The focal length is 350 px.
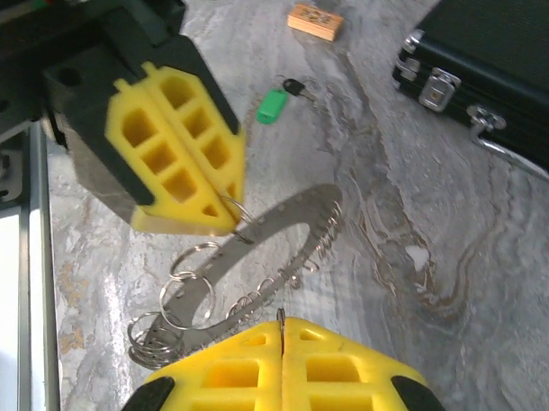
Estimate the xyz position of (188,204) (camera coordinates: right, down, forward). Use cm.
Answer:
(-3.0, 0.0, 12.1)

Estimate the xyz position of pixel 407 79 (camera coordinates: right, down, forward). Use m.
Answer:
(0.132, -0.126, 0.347)

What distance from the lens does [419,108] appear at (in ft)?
1.203

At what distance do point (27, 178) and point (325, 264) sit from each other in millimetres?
285

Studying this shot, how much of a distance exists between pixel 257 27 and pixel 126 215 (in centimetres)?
37.5

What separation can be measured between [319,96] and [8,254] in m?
0.325

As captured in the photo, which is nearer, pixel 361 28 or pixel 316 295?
pixel 316 295

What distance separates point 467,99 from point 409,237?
142mm

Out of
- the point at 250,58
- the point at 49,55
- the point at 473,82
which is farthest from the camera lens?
the point at 250,58

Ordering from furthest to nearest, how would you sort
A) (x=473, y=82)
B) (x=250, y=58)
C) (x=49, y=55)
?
1. (x=250, y=58)
2. (x=473, y=82)
3. (x=49, y=55)

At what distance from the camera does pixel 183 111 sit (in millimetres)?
121

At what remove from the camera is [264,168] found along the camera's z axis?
1.093 ft

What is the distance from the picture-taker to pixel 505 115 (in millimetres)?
309

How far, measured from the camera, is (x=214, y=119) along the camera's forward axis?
0.129m

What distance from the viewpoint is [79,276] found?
0.938ft

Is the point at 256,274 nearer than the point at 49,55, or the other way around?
the point at 49,55

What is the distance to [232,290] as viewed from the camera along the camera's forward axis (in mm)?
280

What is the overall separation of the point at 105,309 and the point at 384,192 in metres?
0.255

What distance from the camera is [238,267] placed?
0.289 meters

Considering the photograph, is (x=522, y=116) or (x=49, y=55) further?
(x=522, y=116)

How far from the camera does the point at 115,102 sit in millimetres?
108

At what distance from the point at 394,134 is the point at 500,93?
95mm

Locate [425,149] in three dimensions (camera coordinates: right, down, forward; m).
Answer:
(0.148, -0.055, 0.342)
